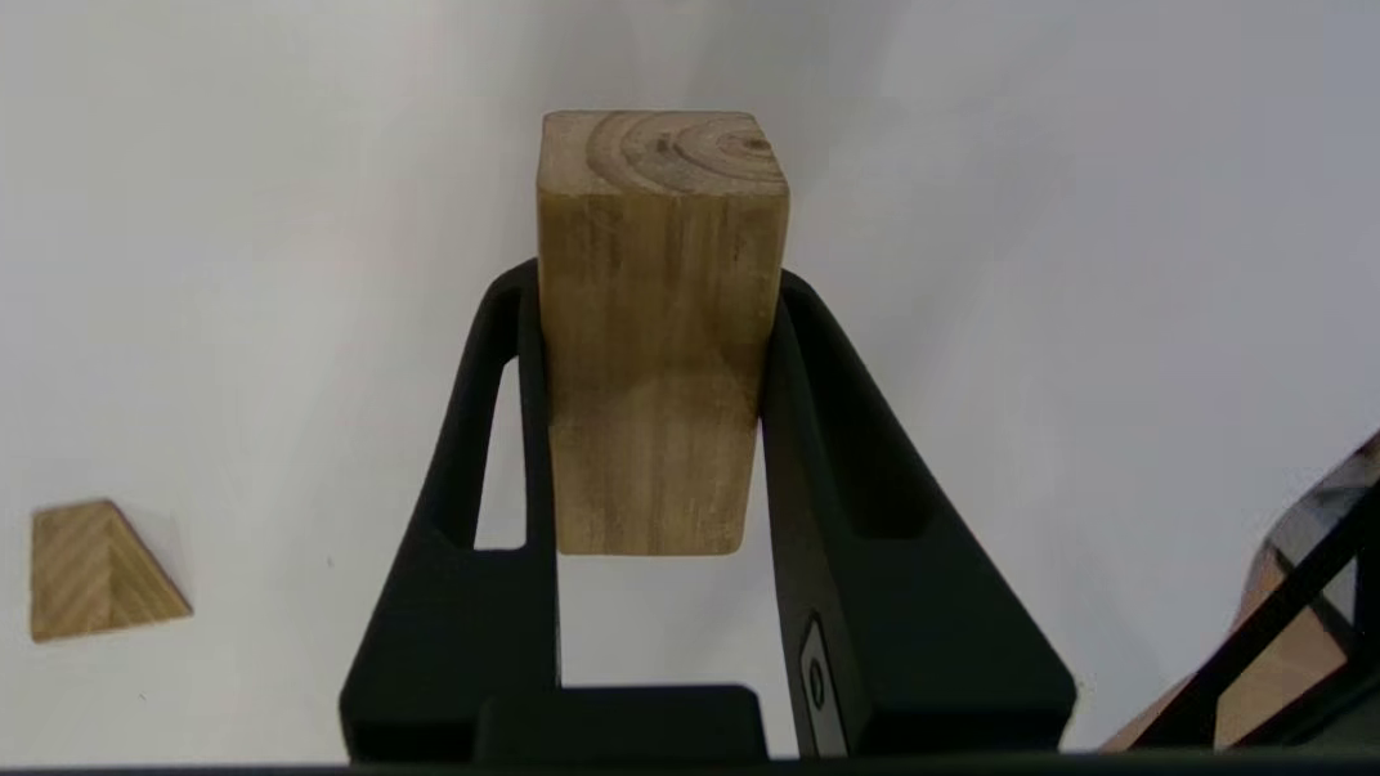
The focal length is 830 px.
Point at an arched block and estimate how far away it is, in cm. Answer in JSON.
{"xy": [658, 331], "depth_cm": 10.1}
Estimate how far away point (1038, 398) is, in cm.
19.5
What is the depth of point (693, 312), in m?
0.100
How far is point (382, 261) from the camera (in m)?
0.182
